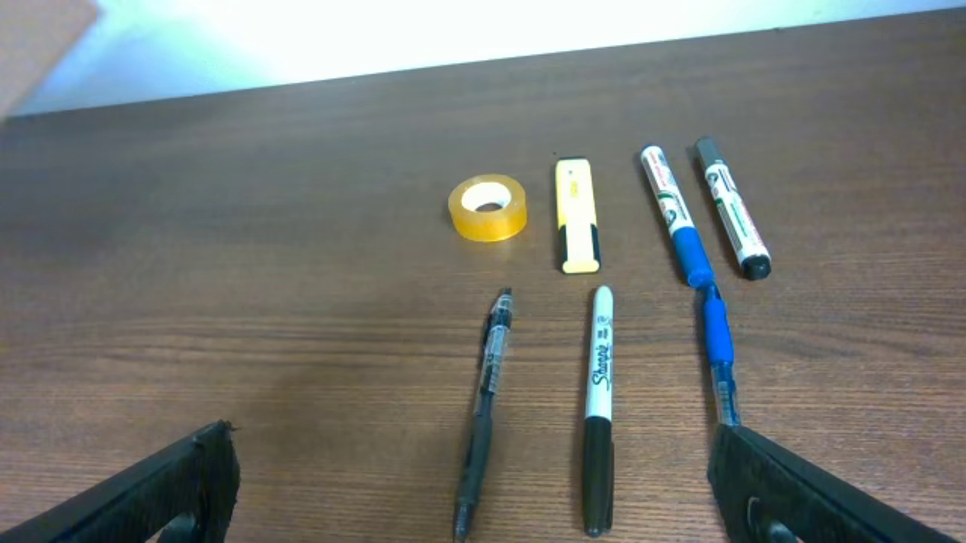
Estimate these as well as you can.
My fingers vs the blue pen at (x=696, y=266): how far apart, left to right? right: 125 mm
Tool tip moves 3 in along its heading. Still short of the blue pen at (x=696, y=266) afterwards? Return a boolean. true
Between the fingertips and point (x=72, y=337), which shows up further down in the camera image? the fingertips
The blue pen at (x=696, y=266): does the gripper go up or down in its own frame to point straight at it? down
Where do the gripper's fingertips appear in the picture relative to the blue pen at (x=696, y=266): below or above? below
